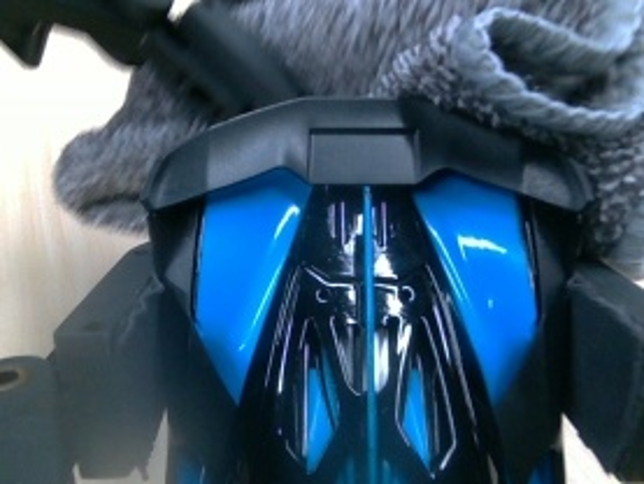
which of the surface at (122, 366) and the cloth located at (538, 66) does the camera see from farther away the cloth located at (538, 66)
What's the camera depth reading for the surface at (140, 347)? about 6.5 centimetres
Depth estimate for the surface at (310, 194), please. about 7.7 centimetres
